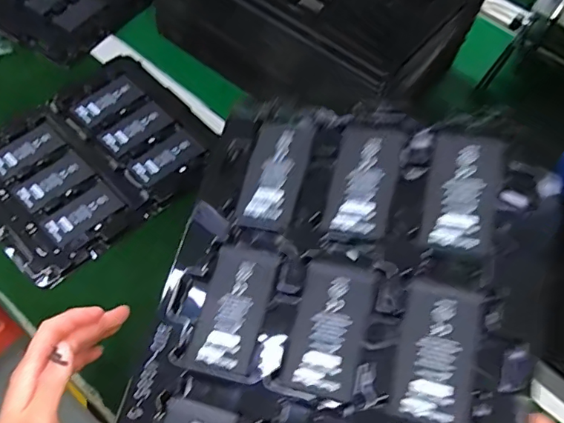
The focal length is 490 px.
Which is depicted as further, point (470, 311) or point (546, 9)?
point (546, 9)

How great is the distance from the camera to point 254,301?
31.6cm

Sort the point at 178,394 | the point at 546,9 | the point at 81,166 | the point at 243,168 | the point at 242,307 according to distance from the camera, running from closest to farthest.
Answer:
the point at 178,394
the point at 242,307
the point at 243,168
the point at 81,166
the point at 546,9

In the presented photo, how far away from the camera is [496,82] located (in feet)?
2.296

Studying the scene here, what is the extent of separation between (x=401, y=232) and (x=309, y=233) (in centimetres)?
5.9

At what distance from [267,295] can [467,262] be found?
0.124m

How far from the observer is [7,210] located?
52.9cm

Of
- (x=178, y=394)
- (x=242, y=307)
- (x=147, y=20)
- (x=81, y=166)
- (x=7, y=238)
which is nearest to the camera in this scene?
(x=178, y=394)

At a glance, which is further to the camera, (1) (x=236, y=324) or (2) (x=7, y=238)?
(2) (x=7, y=238)

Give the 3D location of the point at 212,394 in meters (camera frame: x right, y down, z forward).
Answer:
(-0.042, 0.112, 0.284)

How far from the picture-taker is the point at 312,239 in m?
0.335

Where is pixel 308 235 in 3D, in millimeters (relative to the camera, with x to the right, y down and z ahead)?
(17, 18, 337)

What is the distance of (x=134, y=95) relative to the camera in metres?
0.647

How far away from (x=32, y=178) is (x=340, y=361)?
44.5 cm

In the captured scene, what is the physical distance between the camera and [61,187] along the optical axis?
1.841ft

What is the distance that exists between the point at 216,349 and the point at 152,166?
34.2 cm

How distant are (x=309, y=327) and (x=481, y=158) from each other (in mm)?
159

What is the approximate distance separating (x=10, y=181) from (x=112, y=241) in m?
0.145

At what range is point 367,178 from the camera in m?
0.353

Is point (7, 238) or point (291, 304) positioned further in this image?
point (7, 238)

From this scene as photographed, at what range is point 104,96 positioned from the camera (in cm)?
64.2

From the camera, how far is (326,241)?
1.078 feet

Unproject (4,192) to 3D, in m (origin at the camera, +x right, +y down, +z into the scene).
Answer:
(-0.317, -0.021, 0.542)
